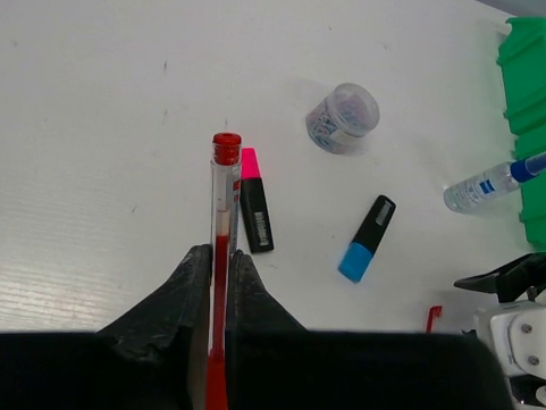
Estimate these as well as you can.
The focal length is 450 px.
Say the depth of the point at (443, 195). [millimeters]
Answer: The point at (443, 195) sits 551 mm from the camera.
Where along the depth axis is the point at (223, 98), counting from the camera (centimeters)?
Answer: Seen from the camera, the point at (223, 98) lies at a depth of 47.0 cm.
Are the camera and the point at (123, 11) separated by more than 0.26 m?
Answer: yes
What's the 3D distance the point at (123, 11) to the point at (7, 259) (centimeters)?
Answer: The Euclidean distance from the point at (123, 11) to the point at (7, 259) measures 27.5 cm.
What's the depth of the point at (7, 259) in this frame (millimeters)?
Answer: From the lens, the point at (7, 259) is about 343 mm away.
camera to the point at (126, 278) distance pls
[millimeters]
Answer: The depth of the point at (126, 278) is 376 mm.
